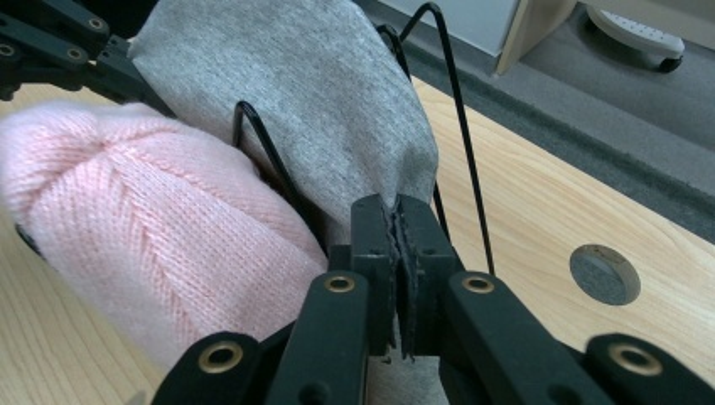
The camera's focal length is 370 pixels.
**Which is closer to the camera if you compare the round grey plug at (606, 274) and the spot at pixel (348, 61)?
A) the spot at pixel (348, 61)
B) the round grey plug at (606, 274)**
A) the spot at pixel (348, 61)

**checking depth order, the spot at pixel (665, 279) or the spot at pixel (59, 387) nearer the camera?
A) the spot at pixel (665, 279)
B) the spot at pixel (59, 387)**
B) the spot at pixel (59, 387)

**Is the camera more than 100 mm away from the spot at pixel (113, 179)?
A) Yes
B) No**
B) No

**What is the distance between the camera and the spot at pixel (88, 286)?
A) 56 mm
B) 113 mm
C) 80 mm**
C) 80 mm

